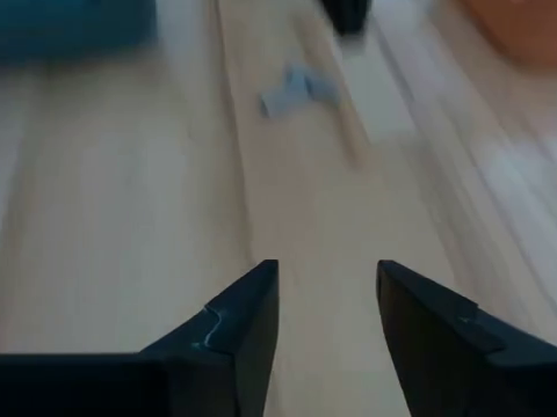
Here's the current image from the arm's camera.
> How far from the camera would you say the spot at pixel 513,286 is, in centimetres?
roughly 21.0 cm
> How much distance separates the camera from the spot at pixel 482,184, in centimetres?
roughly 25.1 cm
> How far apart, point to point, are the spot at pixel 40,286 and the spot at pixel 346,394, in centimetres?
roughly 16.3 cm
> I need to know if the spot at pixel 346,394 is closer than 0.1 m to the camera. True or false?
false
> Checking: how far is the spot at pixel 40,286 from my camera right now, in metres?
roughly 0.196 m
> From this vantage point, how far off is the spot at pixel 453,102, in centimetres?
roughly 29.8 cm
